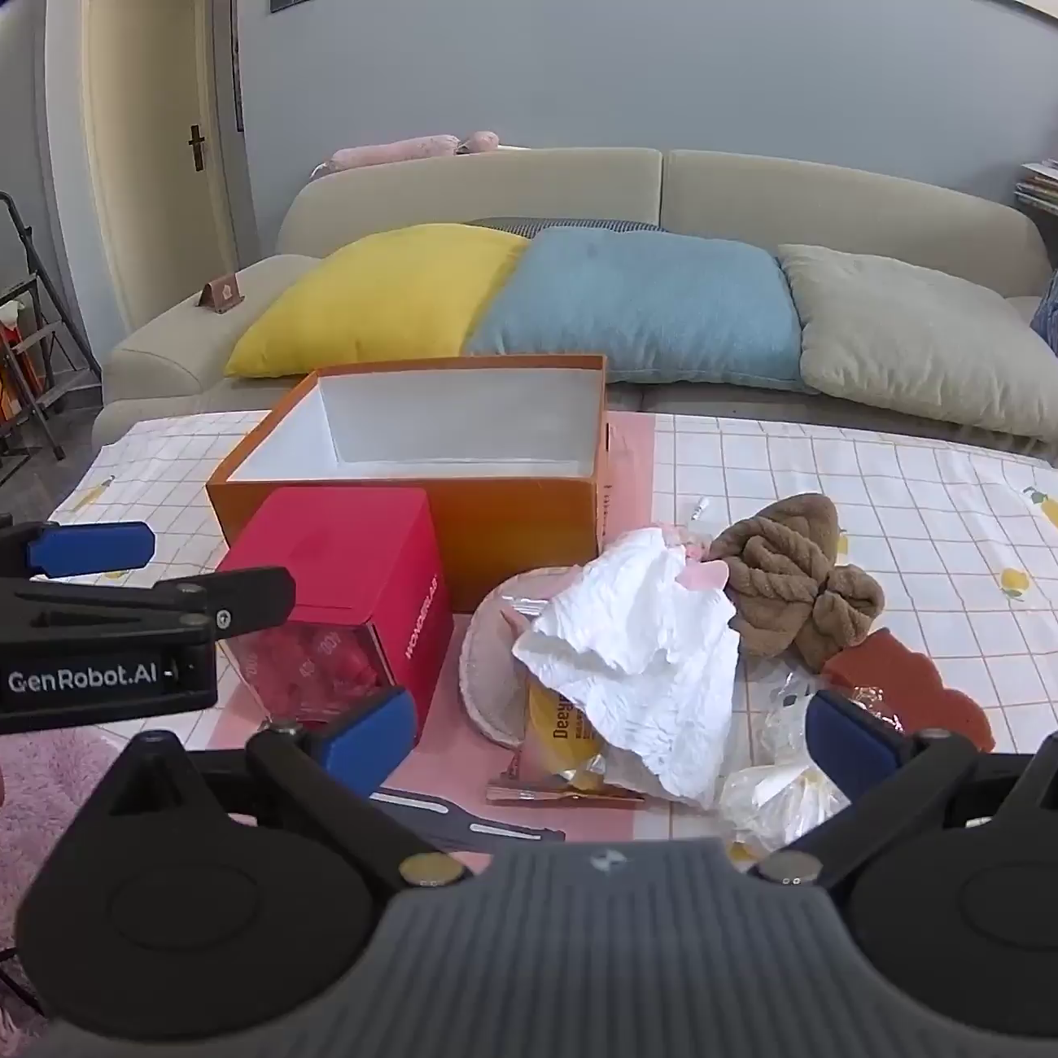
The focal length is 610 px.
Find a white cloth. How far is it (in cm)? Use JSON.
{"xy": [642, 652], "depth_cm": 31.8}
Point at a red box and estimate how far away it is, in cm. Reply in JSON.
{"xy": [370, 622], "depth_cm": 28.5}
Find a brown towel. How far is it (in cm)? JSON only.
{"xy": [786, 589], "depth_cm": 38.9}
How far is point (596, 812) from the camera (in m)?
0.321
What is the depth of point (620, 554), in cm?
36.3
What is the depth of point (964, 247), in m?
1.104
